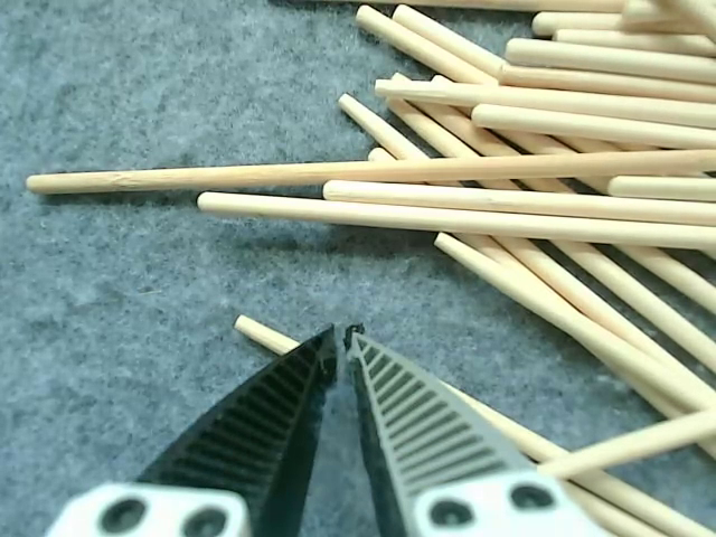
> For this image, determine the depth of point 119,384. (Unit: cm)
14.0 centimetres
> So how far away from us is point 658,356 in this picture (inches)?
4.9 inches
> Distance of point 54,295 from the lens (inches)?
5.7 inches
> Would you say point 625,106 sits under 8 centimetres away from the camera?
nope
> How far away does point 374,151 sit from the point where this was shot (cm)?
13.5 centimetres
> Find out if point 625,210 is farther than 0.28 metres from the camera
nope
